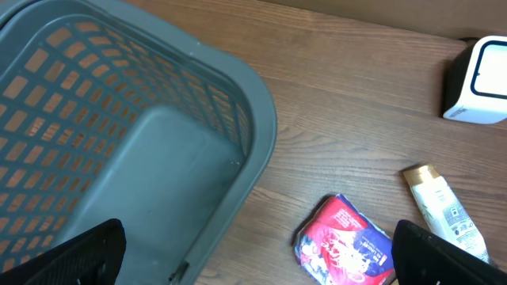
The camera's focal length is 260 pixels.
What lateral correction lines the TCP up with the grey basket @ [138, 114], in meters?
left by 0.21
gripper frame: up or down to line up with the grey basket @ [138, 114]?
down
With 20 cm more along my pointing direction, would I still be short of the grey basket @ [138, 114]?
Yes.
